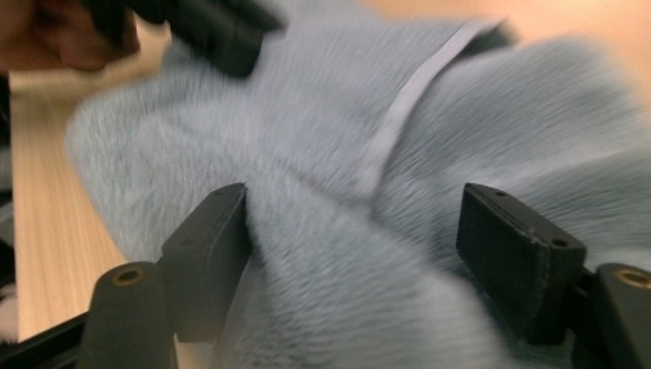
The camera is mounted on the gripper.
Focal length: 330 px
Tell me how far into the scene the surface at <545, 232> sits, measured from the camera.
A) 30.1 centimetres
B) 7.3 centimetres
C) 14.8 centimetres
B
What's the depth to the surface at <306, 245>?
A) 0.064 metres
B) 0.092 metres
B
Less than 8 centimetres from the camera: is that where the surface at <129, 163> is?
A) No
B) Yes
A
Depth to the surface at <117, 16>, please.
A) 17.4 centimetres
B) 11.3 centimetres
A
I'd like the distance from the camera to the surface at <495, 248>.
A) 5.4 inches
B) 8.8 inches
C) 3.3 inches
C
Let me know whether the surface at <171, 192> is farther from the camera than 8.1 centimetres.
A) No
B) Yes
B
